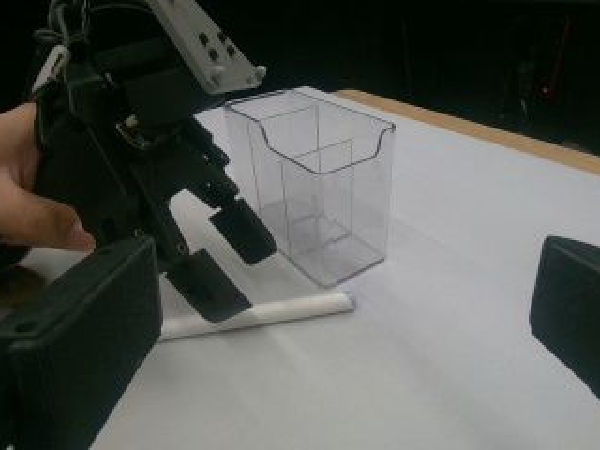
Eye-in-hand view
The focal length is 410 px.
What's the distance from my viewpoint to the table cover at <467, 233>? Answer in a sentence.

It's 32.2 cm away.

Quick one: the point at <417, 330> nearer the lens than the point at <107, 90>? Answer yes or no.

no

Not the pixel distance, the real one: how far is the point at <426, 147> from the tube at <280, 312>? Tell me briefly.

Around 31.4 cm, point to point.

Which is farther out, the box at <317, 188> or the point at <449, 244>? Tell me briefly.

Probably the point at <449, 244>.

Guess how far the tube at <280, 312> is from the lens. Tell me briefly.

Depth: 24.5 cm.

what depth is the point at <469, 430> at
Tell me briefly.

18.6 cm, roughly.

